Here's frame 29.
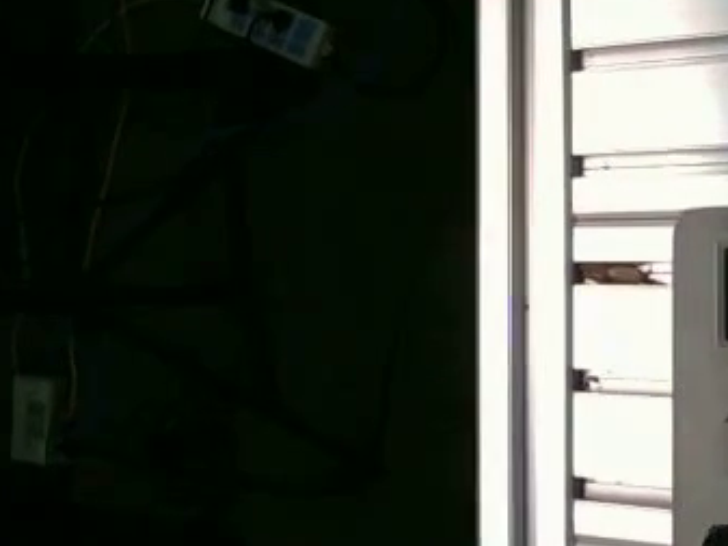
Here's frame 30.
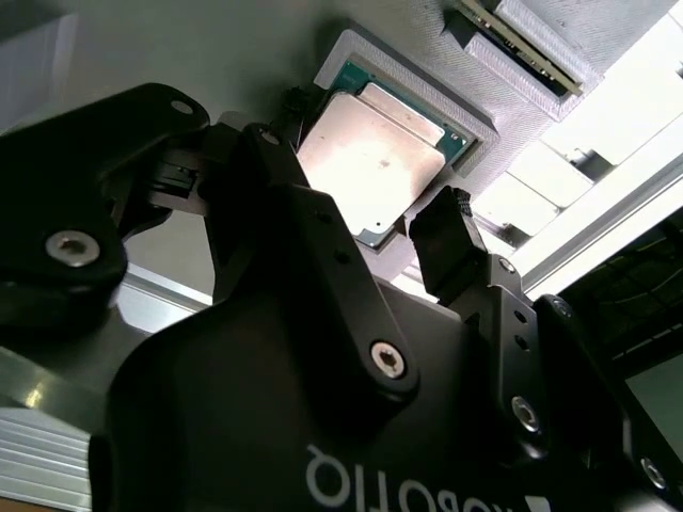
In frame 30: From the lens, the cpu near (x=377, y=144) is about 13.4 cm away.
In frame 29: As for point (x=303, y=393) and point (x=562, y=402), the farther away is point (x=303, y=393).
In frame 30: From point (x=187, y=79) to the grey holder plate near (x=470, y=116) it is 8.9 cm.
